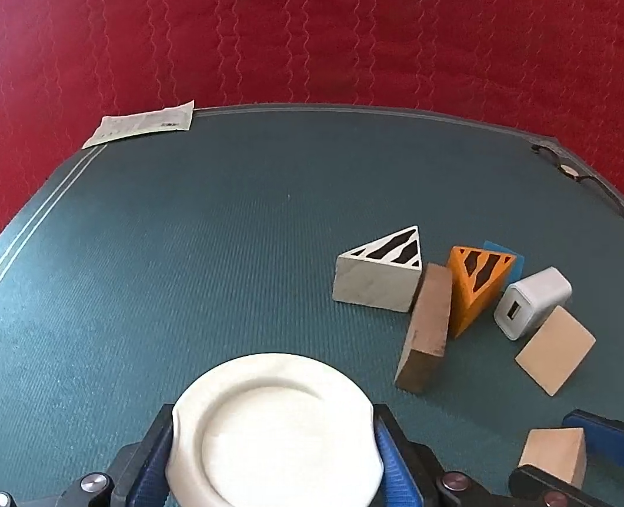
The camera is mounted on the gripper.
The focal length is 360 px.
Measure the straight-line distance from the light wooden wedge located at (556, 353) to the white charger located at (532, 303). Tell me briefly.
Roughly 3.0 centimetres in a straight line.
distance from camera to the zebra-striped white wedge located at (379, 273)? Tell me briefly.
17.5 centimetres.
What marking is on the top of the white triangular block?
Dark zebra-like stripes
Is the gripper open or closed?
Closed around a round object
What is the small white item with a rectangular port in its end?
It is a USB charger plug.
Is it the light wooden wedge located at (556, 353) or the white plate located at (276, 456) that's farther from the camera? Answer in a sentence.
That's the light wooden wedge.
How far into the scene is the orange wedge located at (476, 285), counting from the camera? Tell me briefly.
Close to 16.4 centimetres.
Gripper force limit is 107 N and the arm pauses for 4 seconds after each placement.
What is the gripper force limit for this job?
107 N
